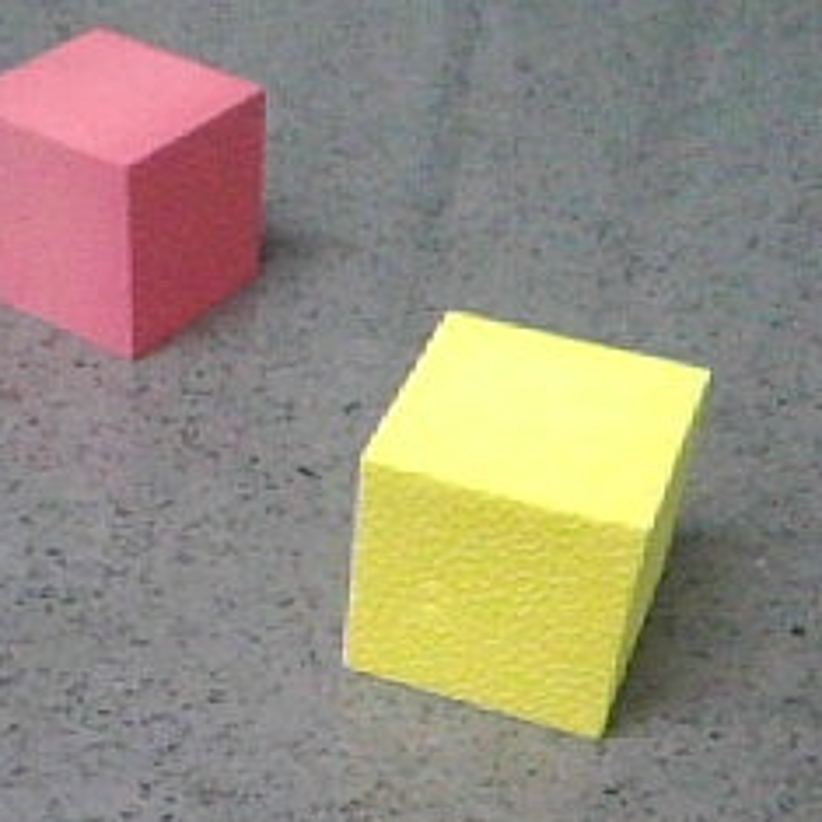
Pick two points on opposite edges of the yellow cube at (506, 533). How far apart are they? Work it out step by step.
Actual size ≈ 8.1 cm
Endpoints: (464, 696), (558, 338)
Size in pixels = sqrt((558 - 464)^2 + (696 - 338)^2) = 370 px
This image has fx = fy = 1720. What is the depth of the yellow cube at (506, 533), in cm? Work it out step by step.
Depth = focal length * actual size / size in pixels = 1720 * 8.1 / 370 = 37.7 cm
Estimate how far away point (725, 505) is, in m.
0.43
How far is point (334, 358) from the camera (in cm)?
48.4
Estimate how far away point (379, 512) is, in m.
0.36
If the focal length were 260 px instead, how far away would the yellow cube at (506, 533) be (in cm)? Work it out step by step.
Depth = focal length * actual size / size in pixels = 260 * 8.1 / 370 = 5.7 cm
